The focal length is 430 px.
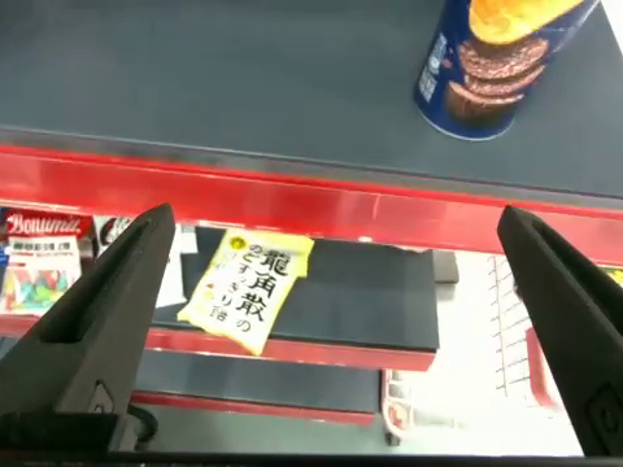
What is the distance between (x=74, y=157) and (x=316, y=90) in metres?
0.147

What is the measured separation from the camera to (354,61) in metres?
0.286

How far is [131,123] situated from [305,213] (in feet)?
0.367

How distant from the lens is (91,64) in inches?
10.44

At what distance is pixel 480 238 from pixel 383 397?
78.6 cm

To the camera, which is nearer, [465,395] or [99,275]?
[99,275]

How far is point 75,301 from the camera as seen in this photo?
0.081m

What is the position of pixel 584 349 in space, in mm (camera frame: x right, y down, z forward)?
(52, 22, 83)

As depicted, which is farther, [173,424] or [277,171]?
[173,424]

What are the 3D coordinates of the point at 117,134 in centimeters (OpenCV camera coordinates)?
(-10.9, -5.6, 23.8)

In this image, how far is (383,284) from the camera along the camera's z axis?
0.663m

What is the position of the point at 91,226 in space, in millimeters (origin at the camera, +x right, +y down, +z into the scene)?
(-325, -10, 624)

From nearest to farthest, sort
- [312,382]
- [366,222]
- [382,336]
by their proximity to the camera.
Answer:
[366,222], [382,336], [312,382]

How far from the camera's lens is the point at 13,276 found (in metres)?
0.600

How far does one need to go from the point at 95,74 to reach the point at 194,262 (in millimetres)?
409

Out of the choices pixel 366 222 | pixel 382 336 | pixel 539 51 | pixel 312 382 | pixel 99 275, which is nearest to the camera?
pixel 99 275

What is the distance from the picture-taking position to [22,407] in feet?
0.200

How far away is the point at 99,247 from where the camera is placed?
24.92 inches

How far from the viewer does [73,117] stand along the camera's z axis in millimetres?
242

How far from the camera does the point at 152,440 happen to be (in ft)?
3.228

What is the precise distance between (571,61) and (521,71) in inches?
4.99

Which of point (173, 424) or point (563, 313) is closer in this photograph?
point (563, 313)

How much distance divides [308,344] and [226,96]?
0.432 m
